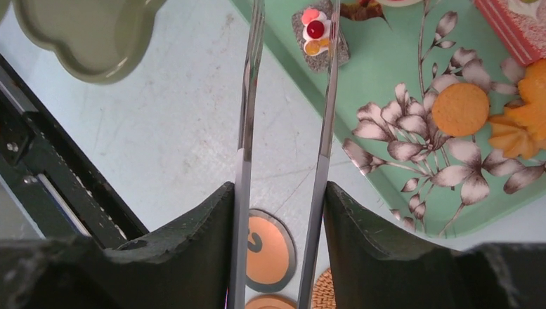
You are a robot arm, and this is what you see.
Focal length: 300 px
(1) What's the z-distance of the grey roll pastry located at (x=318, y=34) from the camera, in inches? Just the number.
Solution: 9.2
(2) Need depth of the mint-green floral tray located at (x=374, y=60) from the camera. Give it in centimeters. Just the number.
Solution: 26.9
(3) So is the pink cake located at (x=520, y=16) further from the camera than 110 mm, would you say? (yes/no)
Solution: yes
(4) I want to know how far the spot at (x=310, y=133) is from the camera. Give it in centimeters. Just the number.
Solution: 30.1
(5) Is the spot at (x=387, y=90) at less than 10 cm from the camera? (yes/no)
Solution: no
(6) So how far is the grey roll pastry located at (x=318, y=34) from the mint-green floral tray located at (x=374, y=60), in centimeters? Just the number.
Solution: 6.7
